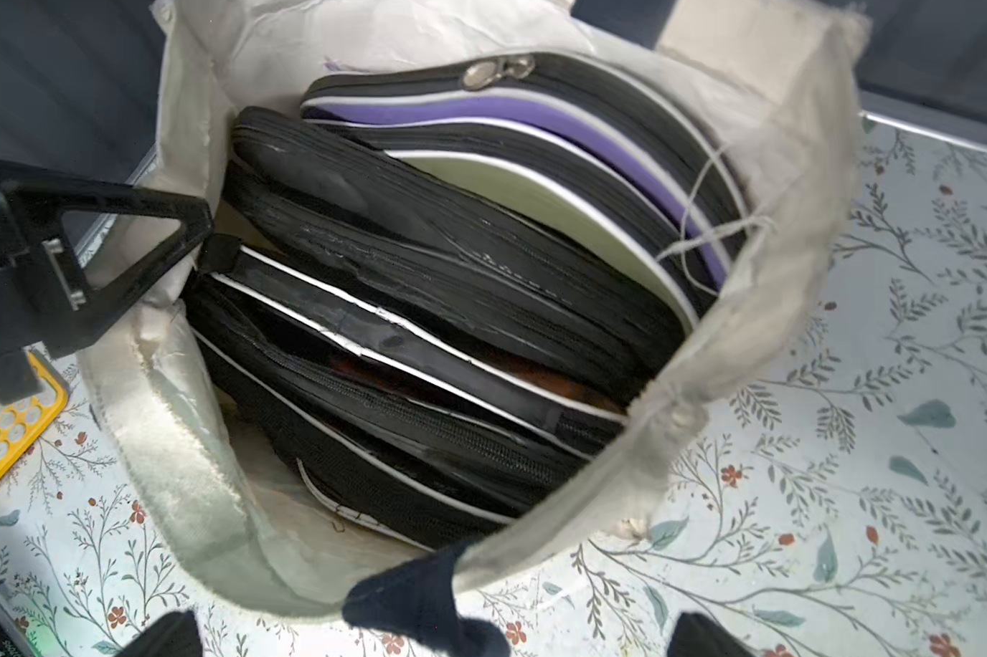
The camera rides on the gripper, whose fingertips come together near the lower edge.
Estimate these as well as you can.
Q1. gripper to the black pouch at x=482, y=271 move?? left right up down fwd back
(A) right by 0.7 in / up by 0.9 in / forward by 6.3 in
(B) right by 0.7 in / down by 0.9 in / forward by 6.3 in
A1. (A) right by 0.7 in / up by 0.9 in / forward by 6.3 in

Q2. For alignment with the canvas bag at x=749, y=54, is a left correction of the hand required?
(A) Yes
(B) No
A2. (B) No

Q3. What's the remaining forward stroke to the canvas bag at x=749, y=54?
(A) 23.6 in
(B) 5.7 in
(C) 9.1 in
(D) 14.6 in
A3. (B) 5.7 in

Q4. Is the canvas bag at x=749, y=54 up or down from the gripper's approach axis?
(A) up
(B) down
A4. (A) up

